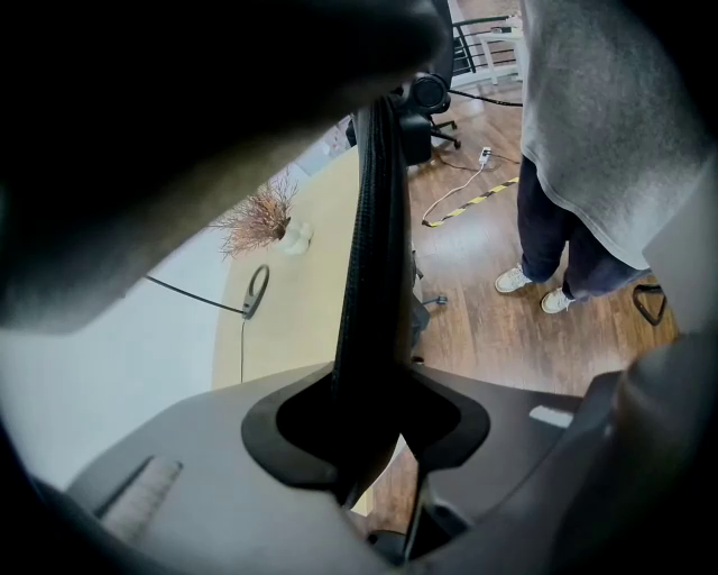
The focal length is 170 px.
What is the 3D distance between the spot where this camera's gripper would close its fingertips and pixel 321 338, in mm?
237

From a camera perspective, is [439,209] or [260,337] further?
[439,209]

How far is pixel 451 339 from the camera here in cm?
79.5

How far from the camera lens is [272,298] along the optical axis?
47.7 cm

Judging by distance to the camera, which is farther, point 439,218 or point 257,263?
point 439,218

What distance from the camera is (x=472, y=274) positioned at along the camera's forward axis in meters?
0.830

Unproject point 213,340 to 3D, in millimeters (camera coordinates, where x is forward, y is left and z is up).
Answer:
(764, 843, -332)

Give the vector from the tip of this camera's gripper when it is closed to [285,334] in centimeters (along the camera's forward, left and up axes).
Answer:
(28.2, 19.5, -7.4)

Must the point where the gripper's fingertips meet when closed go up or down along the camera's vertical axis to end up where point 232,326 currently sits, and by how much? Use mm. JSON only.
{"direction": "down", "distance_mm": 132}

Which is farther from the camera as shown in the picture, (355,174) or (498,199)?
(498,199)

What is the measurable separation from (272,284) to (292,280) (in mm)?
109

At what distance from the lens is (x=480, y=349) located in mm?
699

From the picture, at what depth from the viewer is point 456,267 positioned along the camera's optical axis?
894 mm

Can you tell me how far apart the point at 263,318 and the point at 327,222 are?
344mm

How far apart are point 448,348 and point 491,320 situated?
264mm

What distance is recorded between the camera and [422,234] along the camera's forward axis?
1082 mm

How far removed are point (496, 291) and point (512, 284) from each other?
0.088m

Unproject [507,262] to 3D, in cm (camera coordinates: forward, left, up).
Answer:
(73.7, -78.4, 11.1)

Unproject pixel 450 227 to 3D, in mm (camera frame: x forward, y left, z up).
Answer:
(982, -572, 355)

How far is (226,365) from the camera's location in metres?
0.574

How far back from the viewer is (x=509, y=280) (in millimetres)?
678

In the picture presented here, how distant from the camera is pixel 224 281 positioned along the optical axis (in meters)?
0.898

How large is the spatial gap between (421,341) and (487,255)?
23.95 inches

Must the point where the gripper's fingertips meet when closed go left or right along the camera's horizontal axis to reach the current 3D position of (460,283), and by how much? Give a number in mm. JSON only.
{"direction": "right", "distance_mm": 541}

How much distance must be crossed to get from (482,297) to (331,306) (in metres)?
0.817

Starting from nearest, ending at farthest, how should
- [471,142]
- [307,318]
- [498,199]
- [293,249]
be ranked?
[307,318] < [293,249] < [498,199] < [471,142]

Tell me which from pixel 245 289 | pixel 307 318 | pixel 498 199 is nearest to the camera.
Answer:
pixel 307 318
